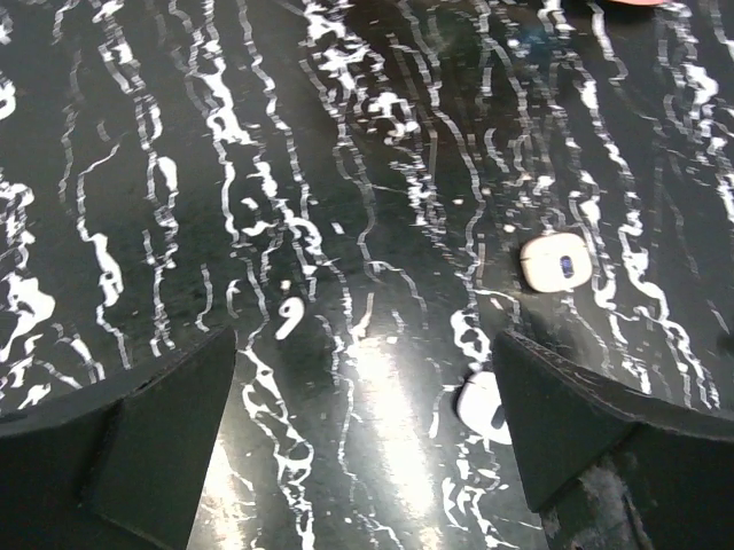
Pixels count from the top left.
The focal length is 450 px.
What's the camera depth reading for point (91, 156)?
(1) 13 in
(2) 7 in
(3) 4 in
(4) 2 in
(1)

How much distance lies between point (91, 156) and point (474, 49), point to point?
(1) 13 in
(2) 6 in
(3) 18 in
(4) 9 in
(1)

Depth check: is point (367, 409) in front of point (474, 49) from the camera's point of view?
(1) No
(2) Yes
(2)

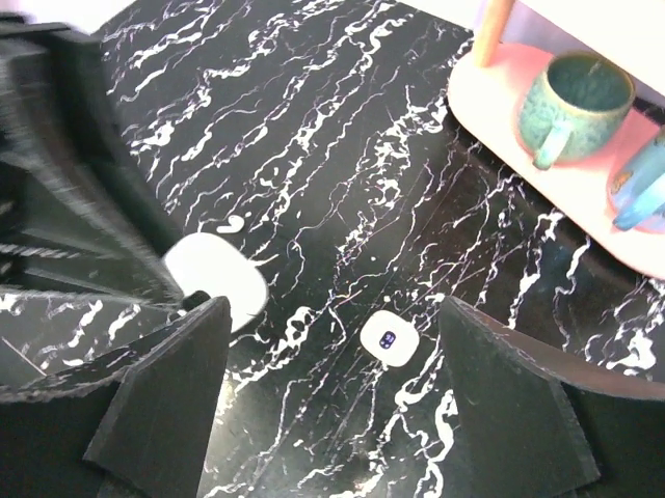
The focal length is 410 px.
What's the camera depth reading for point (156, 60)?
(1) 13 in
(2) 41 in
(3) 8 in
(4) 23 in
(4)

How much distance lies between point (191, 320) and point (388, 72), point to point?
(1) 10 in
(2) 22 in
(2)

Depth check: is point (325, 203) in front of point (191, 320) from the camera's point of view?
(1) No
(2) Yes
(1)

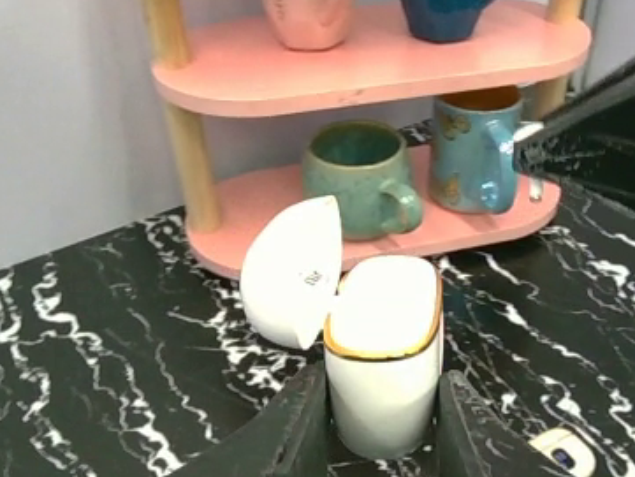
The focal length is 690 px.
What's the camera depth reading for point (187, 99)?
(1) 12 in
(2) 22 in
(2)

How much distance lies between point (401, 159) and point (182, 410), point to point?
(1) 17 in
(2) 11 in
(2)

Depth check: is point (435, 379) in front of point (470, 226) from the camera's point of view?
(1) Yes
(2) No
(1)

